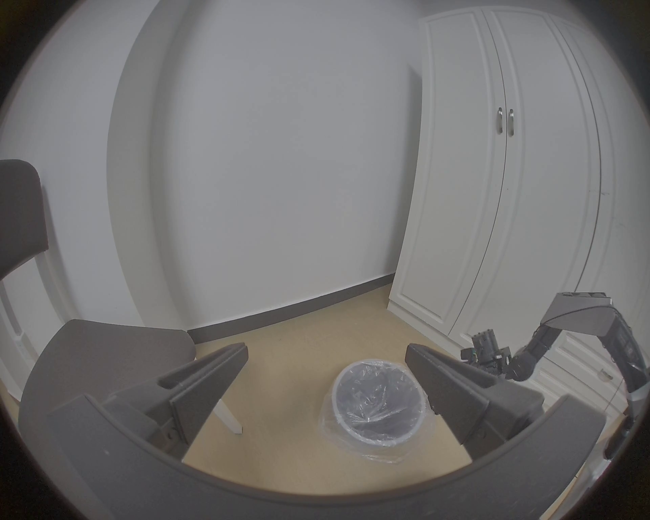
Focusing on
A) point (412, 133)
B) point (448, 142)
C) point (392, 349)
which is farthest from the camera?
point (412, 133)

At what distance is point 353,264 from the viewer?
1028 millimetres

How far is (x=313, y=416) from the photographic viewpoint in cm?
45.8

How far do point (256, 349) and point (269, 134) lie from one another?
873 mm

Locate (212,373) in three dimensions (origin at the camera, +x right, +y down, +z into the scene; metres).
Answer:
(-0.049, 0.050, 0.061)

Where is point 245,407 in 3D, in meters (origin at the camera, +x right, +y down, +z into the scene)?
(-0.266, 0.499, 0.453)

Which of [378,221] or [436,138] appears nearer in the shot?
[436,138]

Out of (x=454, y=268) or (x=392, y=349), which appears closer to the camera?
(x=454, y=268)

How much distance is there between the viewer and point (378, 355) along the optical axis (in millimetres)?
720

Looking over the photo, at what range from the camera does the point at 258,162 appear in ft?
1.820

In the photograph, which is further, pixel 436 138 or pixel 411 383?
pixel 436 138

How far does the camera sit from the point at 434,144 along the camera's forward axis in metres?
0.614

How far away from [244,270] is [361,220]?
2.103 feet

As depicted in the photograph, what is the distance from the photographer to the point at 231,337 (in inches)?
28.73

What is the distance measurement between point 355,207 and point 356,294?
1.860 feet

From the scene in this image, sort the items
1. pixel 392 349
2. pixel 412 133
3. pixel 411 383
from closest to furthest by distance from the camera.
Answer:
pixel 411 383, pixel 392 349, pixel 412 133

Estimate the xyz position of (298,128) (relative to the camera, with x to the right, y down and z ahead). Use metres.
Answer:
(-0.101, -0.512, 0.573)

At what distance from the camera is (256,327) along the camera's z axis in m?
0.799

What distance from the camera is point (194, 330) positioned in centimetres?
62.2

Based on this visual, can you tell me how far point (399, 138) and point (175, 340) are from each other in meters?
1.283

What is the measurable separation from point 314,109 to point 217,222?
1.913 ft

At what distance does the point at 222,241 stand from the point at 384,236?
0.930 metres

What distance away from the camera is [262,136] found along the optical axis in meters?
0.522
